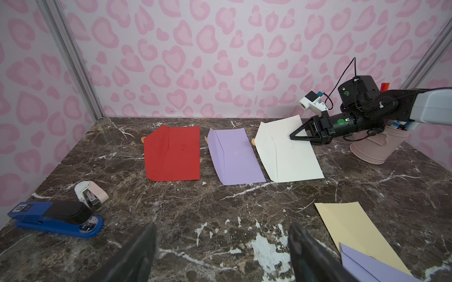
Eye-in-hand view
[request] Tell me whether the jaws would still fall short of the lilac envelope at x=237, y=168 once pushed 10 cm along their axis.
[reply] yes
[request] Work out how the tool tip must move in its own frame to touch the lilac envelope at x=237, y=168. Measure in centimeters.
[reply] right by 4 cm, down by 17 cm and forward by 28 cm
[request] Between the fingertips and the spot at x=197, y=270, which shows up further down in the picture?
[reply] the spot at x=197, y=270
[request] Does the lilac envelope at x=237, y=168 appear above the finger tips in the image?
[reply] yes
